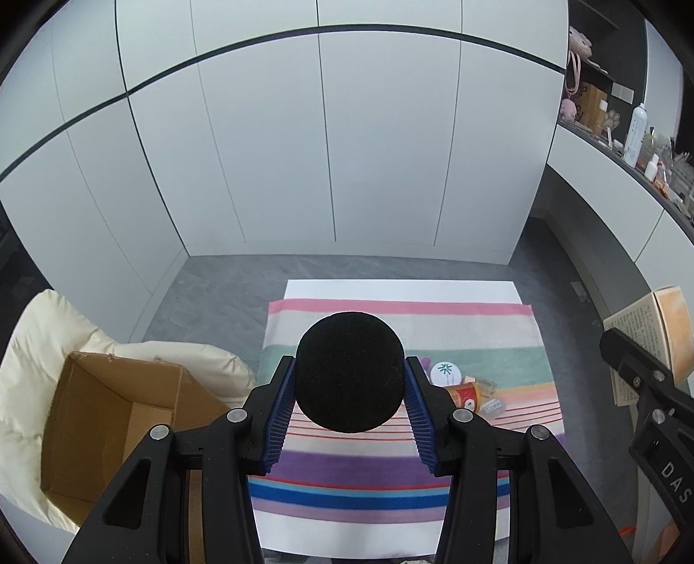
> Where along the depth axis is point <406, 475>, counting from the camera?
Somewhere near 0.327 meters.
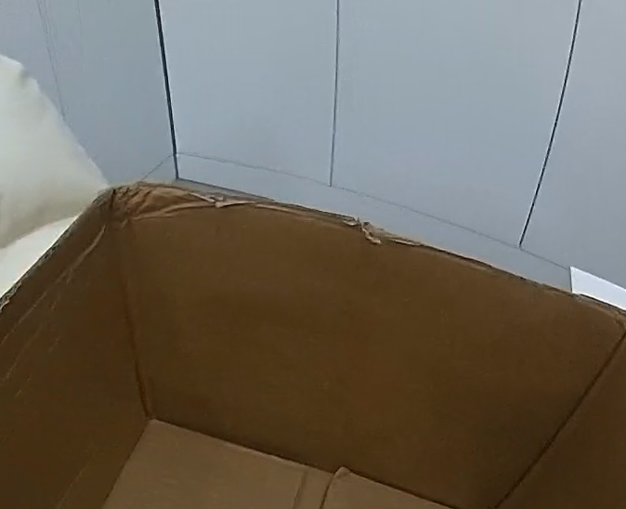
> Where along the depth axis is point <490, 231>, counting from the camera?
Somewhere near 1.288 meters.
